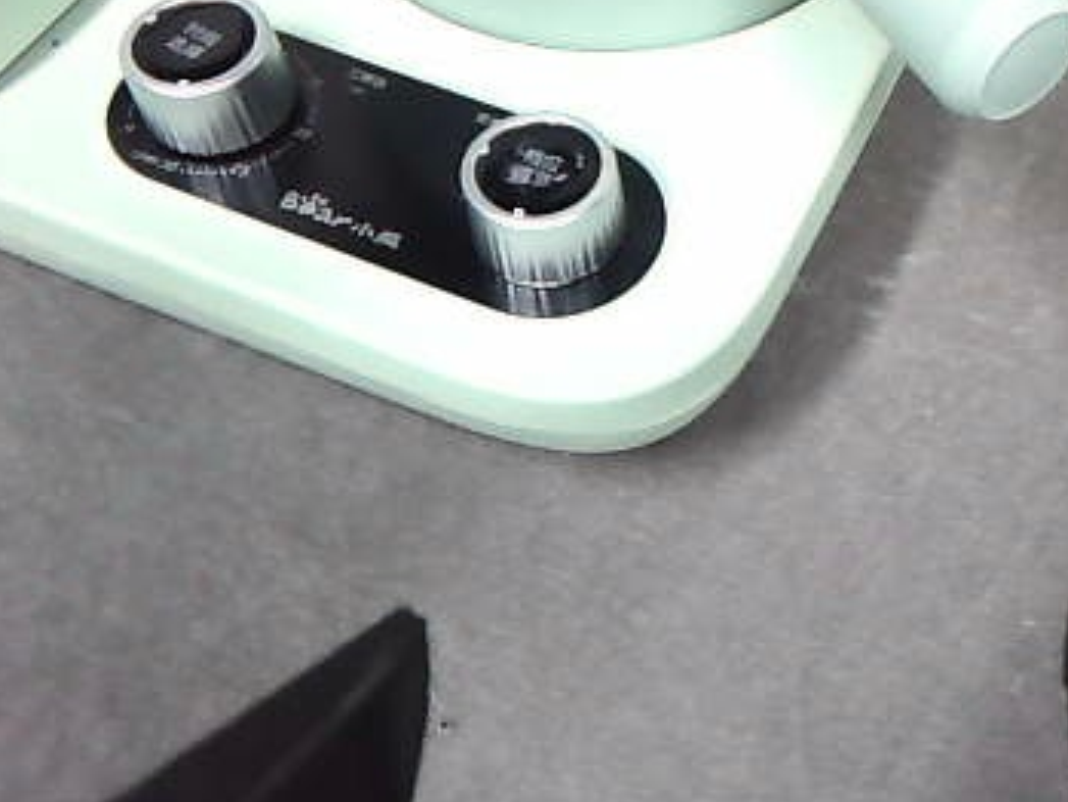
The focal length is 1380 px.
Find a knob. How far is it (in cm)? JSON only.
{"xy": [209, 78], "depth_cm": 30.6}
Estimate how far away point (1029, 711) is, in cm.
30.2
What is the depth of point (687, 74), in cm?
33.3
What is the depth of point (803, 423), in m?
0.343
